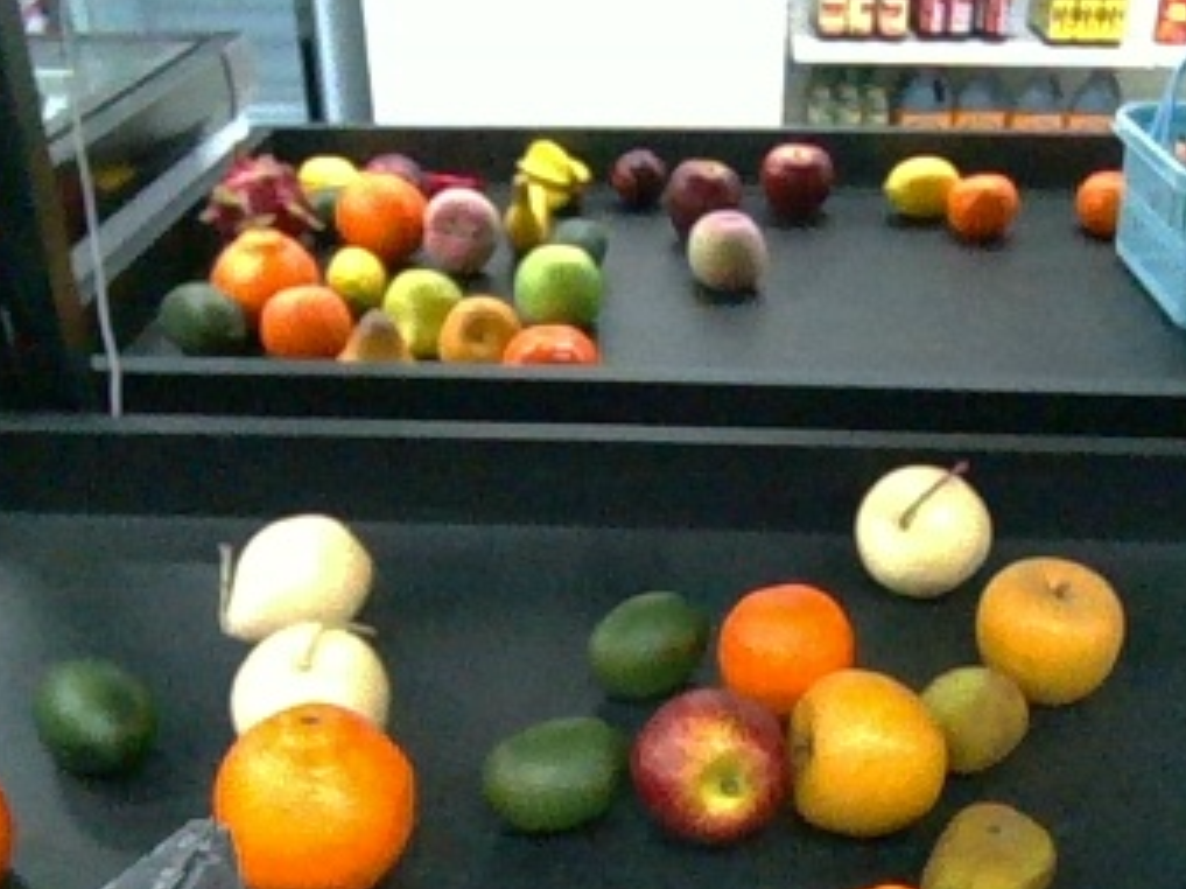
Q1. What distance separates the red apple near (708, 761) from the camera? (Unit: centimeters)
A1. 68.8 cm.

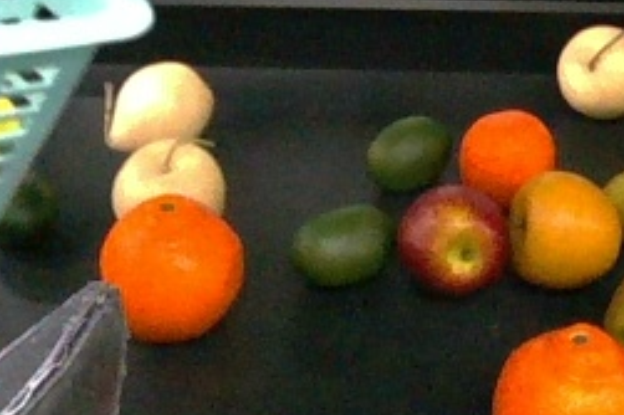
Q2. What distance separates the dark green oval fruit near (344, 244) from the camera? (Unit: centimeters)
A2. 70.9 cm.

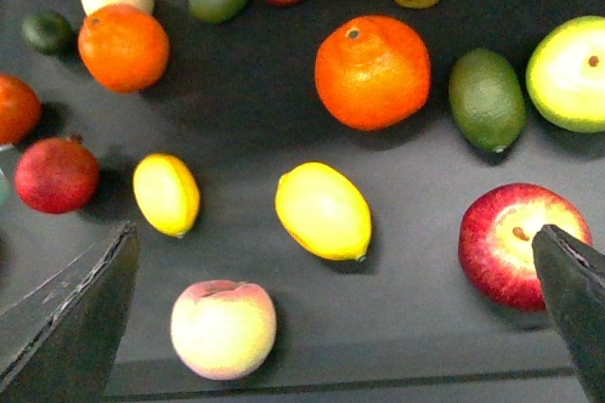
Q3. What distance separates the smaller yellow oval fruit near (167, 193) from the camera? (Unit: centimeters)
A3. 44.4 cm.

